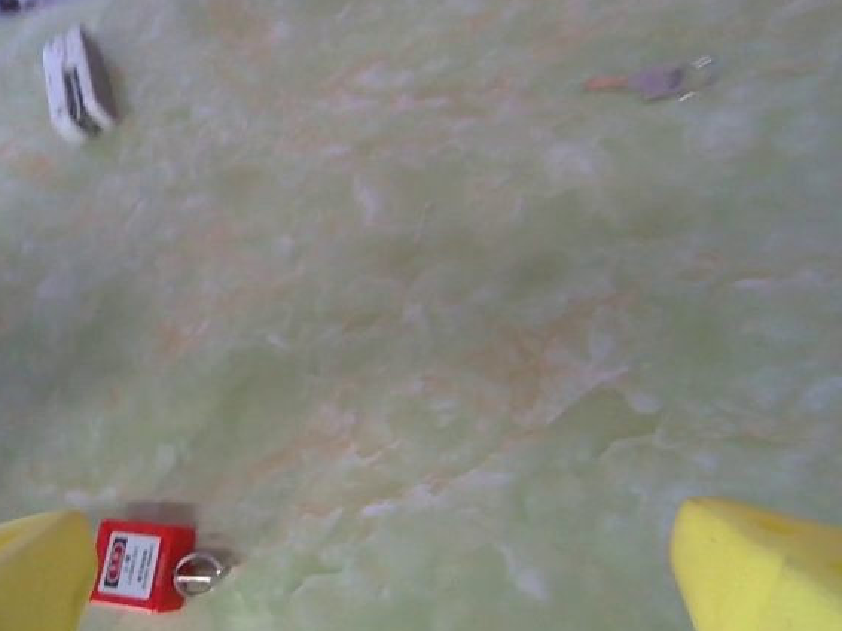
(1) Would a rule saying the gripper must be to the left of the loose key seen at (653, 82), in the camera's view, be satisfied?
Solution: Yes.
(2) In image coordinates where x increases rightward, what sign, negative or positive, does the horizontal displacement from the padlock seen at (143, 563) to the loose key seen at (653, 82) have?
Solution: Positive.
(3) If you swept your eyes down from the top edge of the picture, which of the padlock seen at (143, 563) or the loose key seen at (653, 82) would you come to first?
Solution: The loose key.
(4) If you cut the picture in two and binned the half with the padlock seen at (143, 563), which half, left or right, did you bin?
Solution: Left.
